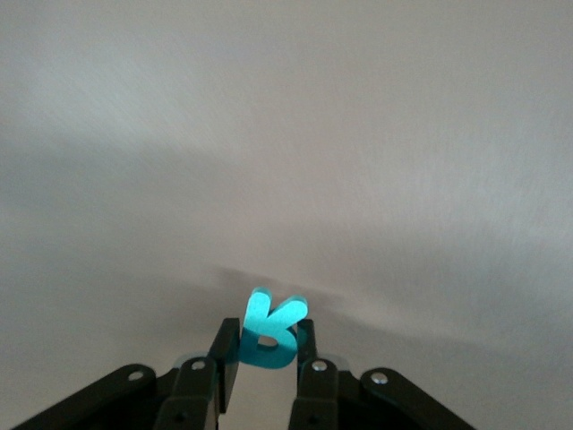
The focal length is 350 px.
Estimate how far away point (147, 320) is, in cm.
19.3
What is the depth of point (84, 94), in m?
0.181
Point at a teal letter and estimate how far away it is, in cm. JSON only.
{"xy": [269, 327], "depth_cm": 14.5}
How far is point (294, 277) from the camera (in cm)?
19.0
